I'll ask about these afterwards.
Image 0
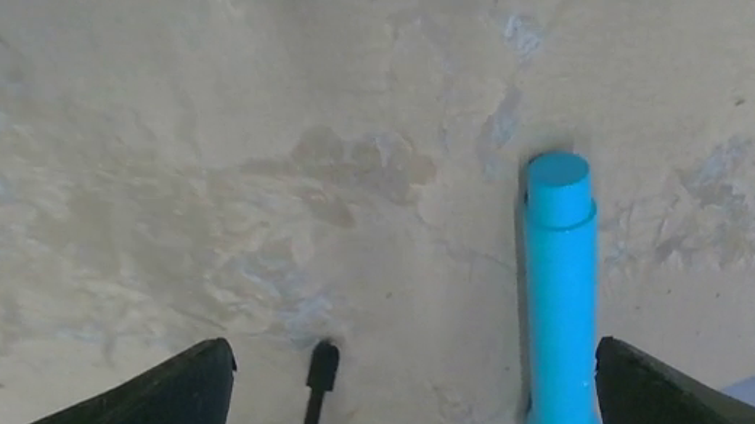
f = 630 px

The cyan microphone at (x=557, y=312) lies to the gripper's right.
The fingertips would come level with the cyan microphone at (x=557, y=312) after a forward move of 105 mm.
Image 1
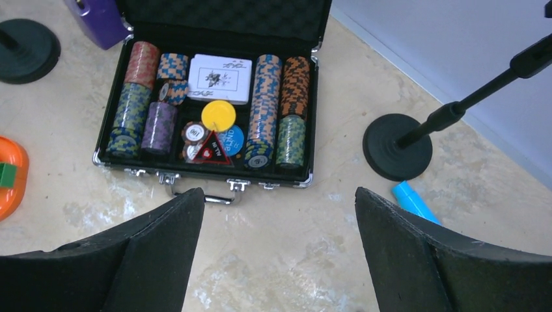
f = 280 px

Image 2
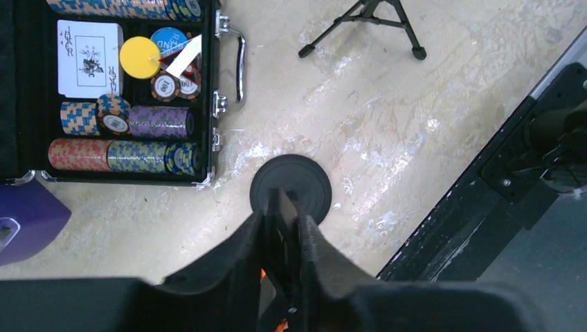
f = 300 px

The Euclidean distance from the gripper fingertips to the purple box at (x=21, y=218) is 365 mm.
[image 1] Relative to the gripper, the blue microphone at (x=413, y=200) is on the right.
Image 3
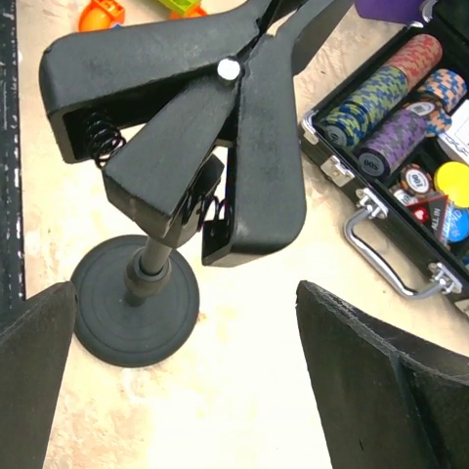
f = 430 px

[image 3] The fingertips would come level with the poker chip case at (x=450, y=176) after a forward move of 256 mm.
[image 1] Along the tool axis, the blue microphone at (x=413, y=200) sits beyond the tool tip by 152 mm.
